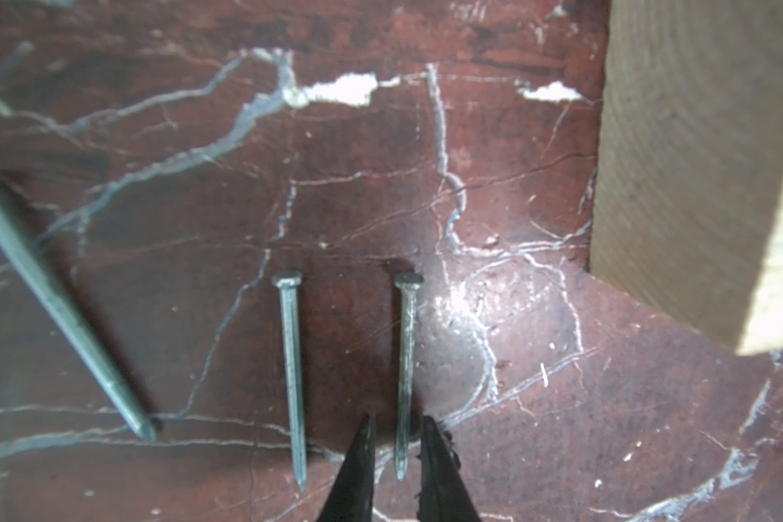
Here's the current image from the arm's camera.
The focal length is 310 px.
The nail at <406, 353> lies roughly 2.5 centimeters from the fingertips.
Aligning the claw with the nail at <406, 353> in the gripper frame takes 0.3 centimeters right and 2.4 centimeters up.
